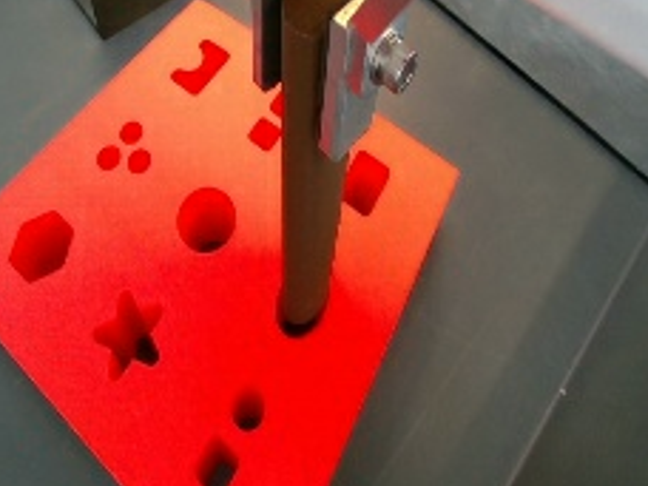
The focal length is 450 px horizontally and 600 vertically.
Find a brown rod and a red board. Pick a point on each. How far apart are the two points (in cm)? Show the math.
Brown rod: pixel (311, 180), depth: about 16.1 cm
Red board: pixel (132, 268), depth: about 25.3 cm
Difference in the image plane: about 10.2 cm
Depth difference = 25.3 - 16.1 = 9.2 cm
Straight-line distance = sqrt(difference in the image plane^2 + depth difference^2) = sqrt(10.2^2 + 9.2^2) = 13.7 cm
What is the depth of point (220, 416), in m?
0.220
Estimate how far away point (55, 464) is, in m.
0.251
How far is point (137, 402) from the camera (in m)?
0.221
